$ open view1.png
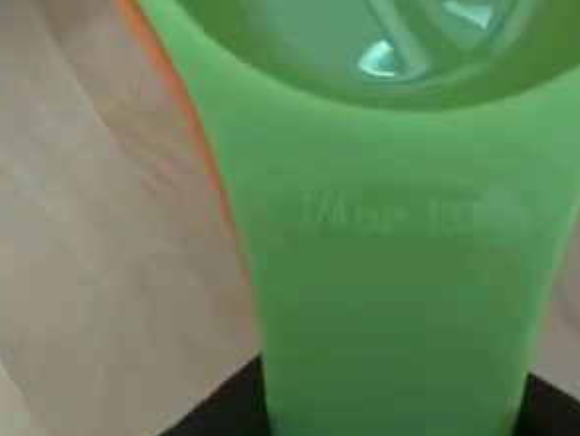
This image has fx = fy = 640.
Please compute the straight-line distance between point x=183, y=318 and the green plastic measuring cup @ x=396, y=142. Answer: 7.8 centimeters.
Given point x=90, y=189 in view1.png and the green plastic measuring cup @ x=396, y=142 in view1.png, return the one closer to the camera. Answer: The green plastic measuring cup @ x=396, y=142 in view1.png.
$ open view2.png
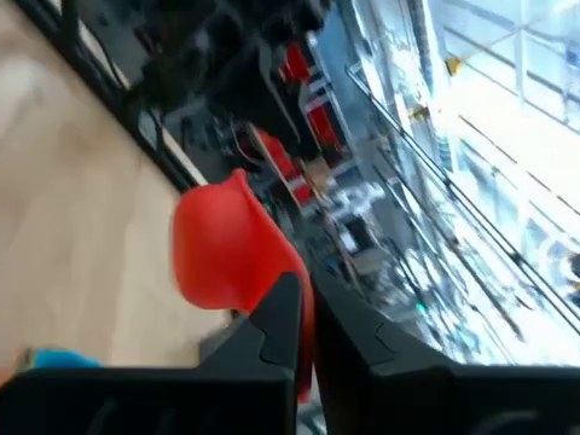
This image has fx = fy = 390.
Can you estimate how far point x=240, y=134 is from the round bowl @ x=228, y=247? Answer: 387.1 centimeters.
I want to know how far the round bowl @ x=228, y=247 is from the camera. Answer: 13.6 centimeters.
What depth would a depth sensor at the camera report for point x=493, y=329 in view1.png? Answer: 6.8 centimeters.
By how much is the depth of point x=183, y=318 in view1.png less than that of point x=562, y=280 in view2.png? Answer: 378.9 centimeters.
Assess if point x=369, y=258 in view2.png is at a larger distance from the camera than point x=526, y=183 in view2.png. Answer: Yes.
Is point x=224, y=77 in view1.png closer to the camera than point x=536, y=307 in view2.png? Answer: Yes.
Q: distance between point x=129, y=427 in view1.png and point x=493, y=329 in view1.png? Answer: 8.7 centimeters.
